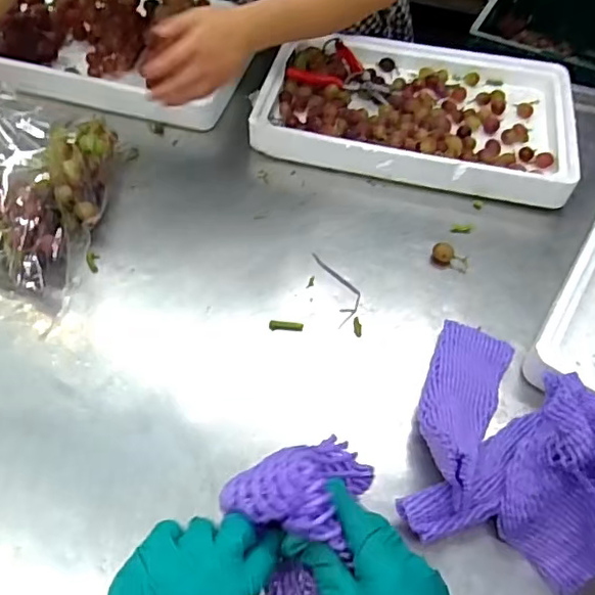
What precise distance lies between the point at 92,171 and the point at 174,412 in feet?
1.171

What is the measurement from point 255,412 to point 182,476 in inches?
4.03

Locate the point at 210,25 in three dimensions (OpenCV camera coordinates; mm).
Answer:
(-106, -329, 703)

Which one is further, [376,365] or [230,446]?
[376,365]

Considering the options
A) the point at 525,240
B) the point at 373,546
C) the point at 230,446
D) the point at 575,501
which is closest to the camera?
the point at 373,546

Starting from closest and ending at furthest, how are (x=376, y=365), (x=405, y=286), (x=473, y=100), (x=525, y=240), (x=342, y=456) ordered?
(x=342, y=456) < (x=376, y=365) < (x=405, y=286) < (x=525, y=240) < (x=473, y=100)

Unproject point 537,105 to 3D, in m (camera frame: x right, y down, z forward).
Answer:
(0.426, -0.340, 1.034)

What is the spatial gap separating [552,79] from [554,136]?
15.8 centimetres

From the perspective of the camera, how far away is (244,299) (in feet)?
2.399

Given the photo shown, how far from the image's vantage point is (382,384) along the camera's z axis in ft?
2.197

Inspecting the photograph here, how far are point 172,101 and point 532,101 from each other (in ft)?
2.132

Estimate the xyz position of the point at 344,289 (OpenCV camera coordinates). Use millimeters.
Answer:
(60, -10, 747)

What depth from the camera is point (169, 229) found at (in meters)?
0.798

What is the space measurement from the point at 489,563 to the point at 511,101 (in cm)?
80.2

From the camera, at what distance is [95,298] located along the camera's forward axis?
72.2 centimetres

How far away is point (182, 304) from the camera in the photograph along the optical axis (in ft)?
2.360

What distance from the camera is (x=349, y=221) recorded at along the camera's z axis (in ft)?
2.721

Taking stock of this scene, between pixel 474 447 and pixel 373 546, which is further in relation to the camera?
pixel 474 447

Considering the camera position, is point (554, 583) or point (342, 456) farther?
point (554, 583)

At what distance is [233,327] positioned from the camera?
704mm

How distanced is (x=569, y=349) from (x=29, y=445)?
61.4 centimetres

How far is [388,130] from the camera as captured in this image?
90.6 centimetres

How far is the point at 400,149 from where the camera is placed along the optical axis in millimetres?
857
